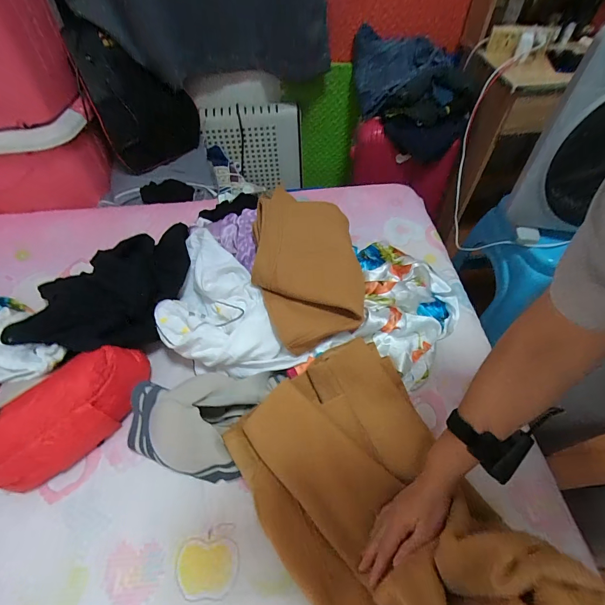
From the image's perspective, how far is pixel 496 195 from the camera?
126.8 centimetres

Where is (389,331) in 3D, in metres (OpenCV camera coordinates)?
(0.168, 0.056, 0.626)

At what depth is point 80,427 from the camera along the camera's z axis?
52.5cm

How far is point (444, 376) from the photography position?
616mm

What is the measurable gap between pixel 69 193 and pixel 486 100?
1.304 metres

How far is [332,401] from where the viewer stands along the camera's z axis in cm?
53.0

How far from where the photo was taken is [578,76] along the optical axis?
58.9cm

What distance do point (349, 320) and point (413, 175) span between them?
0.929 meters

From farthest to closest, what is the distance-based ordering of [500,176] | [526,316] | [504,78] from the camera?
[500,176]
[504,78]
[526,316]

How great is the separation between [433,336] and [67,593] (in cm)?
70.7

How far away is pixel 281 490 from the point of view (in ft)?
1.616

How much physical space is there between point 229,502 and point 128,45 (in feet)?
3.890

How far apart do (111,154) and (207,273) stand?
2.142 feet

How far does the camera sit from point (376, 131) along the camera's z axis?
44.76 inches

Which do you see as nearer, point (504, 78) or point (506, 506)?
point (506, 506)

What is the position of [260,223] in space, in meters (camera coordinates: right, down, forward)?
(-0.084, -0.159, 0.653)

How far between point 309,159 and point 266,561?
138.5 centimetres

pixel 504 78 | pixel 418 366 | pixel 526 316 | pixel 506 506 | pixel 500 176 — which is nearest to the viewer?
pixel 526 316

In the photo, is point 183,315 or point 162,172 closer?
point 183,315

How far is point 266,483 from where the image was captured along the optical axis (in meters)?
0.498

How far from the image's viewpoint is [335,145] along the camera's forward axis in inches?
54.62

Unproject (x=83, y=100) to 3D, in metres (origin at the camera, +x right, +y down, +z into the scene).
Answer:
(-0.604, -0.557, 0.895)

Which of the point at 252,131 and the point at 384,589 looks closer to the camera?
the point at 384,589
